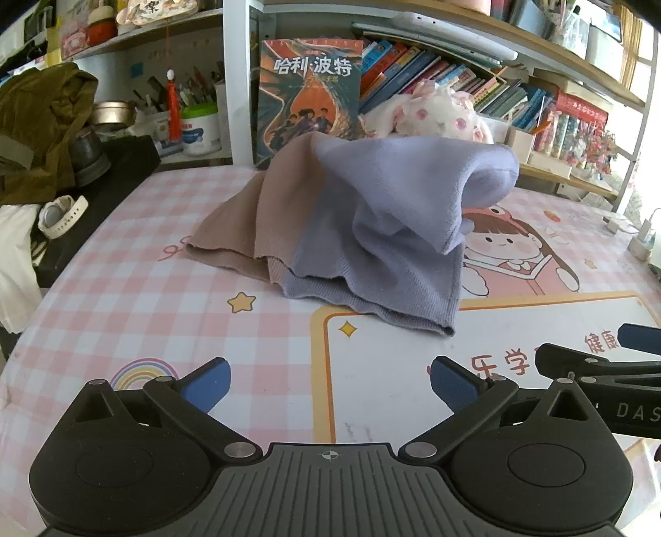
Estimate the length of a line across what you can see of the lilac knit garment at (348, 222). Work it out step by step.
Real size ≈ 15.1 cm
Endpoints: (328, 302), (371, 138)
Apparent size = √((371 - 328)² + (302 - 138)²) = 170 px
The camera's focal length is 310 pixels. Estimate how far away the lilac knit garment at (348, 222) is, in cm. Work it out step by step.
Depth = focal length · real size / apparent size = 310 · 15.1 / 170 = 27.5 cm
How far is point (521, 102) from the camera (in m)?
0.489
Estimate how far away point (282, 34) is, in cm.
55.7
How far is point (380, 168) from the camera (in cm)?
24.3
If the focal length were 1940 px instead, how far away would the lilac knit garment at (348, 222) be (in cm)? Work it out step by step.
Depth = focal length · real size / apparent size = 1940 · 15.1 / 170 = 172.3 cm
